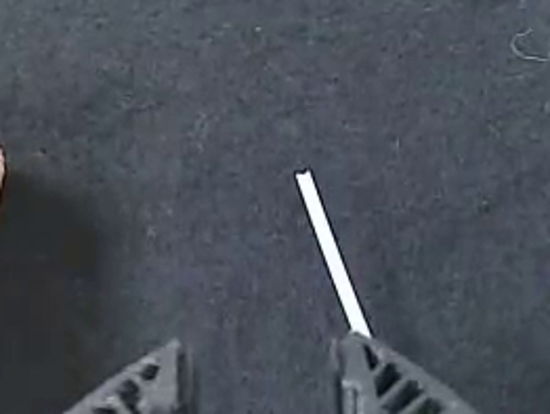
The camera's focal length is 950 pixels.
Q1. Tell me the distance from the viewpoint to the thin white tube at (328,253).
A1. 228 millimetres.

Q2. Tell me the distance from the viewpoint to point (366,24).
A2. 267 millimetres.

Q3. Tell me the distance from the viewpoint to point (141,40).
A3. 270 millimetres.

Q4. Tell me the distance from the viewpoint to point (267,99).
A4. 255 millimetres.

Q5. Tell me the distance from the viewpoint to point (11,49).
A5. 272 millimetres.

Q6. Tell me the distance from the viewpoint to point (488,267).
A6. 223 millimetres.

